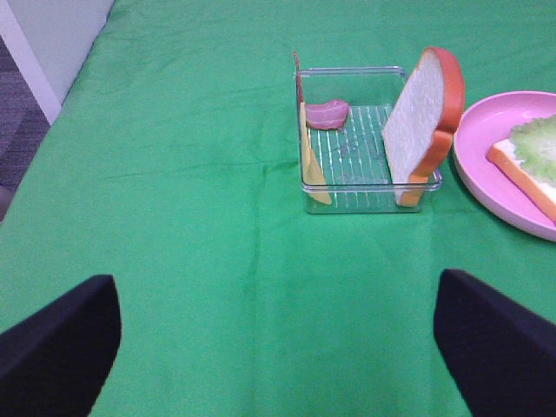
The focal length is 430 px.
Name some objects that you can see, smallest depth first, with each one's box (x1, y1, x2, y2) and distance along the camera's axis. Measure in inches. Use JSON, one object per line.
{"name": "bread slice", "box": [382, 47, 465, 207], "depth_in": 16.0}
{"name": "green lettuce", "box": [509, 114, 556, 187], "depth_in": 18.0}
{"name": "bread slice", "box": [486, 139, 556, 223], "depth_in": 18.2}
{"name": "pink plate", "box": [453, 91, 556, 242], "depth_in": 20.2}
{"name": "pink toy food", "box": [306, 99, 349, 130], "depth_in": 21.0}

